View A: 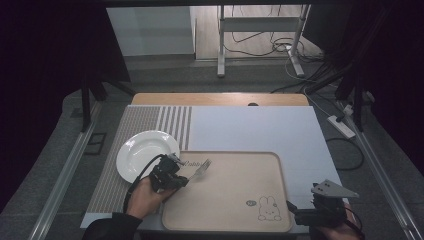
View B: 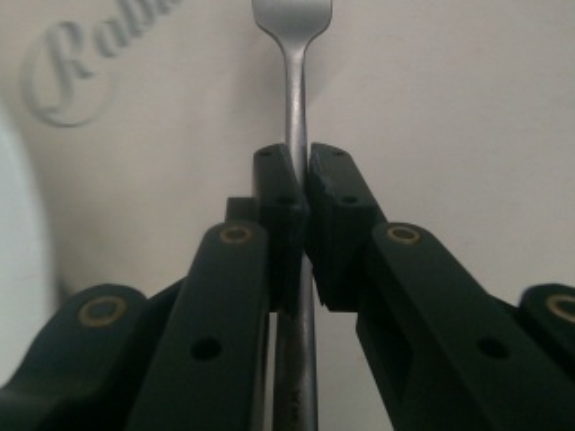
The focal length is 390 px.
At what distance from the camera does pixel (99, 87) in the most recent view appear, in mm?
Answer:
about 131 mm
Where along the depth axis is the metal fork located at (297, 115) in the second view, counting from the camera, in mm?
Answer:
about 113 mm
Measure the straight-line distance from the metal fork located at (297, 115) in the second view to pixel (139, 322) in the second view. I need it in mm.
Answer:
about 74 mm
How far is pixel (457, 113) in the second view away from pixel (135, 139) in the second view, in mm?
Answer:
about 125 mm
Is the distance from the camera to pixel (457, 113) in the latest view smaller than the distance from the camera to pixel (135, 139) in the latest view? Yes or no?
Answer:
no
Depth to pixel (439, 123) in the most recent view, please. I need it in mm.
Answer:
about 158 mm
